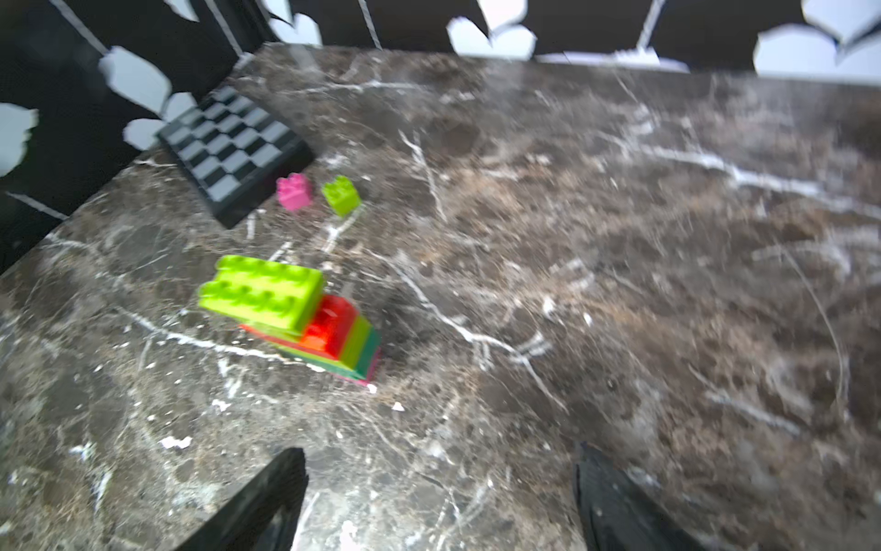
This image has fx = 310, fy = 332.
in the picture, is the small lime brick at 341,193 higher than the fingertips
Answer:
Yes
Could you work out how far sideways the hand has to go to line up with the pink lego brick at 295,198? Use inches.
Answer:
Left 6.8 in
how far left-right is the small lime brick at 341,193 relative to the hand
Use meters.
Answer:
Left 0.111 m
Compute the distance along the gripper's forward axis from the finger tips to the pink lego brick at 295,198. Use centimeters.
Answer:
31.1 cm
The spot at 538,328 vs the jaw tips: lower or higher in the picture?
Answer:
Higher
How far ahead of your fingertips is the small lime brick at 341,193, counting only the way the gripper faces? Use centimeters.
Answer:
29.0 cm
